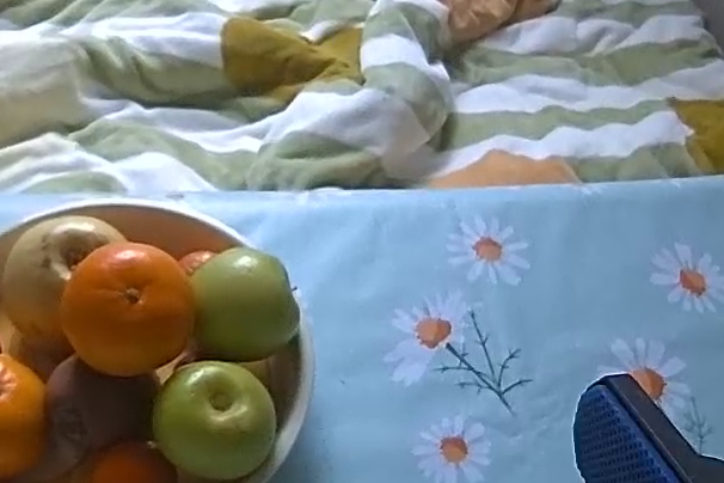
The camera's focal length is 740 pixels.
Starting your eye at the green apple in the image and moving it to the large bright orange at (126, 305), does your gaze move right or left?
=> Left.
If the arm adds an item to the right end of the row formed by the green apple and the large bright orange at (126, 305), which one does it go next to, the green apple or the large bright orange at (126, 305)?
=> The green apple.
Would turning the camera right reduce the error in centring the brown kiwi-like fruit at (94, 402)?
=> No.
